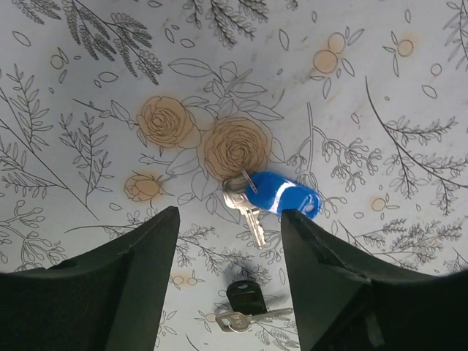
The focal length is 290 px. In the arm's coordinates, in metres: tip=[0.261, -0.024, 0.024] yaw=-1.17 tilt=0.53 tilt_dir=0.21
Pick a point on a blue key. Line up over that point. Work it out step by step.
Blue key: at (280, 194)
Going straight down, the gripper lands at: (225, 200)
Error right in the picture ≈ 0.030 m
Error up in the picture ≈ 0.007 m
Picture right, in the arm's axes = (cos(yaw), sin(yaw)) = (cos(-1.17), sin(-1.17)) = (0.390, -0.921)
Picture up, in the arm's axes = (-sin(yaw), cos(yaw)) = (0.921, 0.390)
Move = error right × picture right + error up × picture up = 0.030 × (0.390, -0.921) + 0.007 × (0.921, 0.390) = (0.018, -0.025) m
Goal = tip + move = (0.261, -0.024) + (0.018, -0.025) = (0.279, -0.049) m
Distance to move = √(0.018² + (-0.025)²) = 0.031 m
Already lined up (within 0.02 m)? 0.031 ≥ 0.02, so no
